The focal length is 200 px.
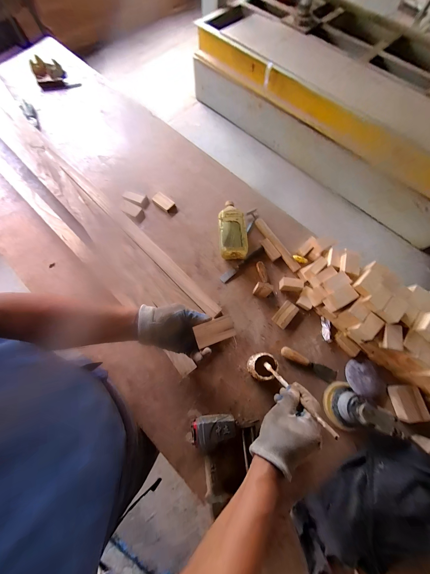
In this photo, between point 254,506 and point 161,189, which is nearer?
point 254,506

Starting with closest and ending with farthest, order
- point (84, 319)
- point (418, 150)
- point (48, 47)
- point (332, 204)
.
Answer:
point (84, 319) → point (48, 47) → point (418, 150) → point (332, 204)

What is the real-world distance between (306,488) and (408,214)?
5.415ft

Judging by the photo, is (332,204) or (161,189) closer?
(161,189)

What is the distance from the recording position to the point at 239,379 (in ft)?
1.918

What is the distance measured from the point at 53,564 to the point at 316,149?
2.043 meters

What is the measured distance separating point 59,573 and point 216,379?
44.6 cm

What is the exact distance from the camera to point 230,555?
253 millimetres

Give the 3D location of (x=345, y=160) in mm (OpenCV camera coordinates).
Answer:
(925, -901, 1453)

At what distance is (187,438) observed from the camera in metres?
0.528

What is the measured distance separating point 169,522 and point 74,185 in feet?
5.222

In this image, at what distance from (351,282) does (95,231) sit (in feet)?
2.503

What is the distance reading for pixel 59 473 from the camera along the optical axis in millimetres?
200

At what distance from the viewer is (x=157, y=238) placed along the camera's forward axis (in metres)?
0.724

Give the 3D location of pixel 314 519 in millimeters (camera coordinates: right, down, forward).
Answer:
(227, 527, 463)

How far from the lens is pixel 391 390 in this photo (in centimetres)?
57.9

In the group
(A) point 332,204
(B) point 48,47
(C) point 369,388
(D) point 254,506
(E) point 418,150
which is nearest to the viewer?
(D) point 254,506

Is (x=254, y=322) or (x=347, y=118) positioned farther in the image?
(x=347, y=118)

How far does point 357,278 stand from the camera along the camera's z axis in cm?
57.1

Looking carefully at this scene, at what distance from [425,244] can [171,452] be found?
1.953 m

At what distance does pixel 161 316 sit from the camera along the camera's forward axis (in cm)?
39.8

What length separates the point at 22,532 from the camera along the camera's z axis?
0.507 ft

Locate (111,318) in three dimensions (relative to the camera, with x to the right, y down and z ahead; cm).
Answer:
(-19.1, 5.9, 37.8)
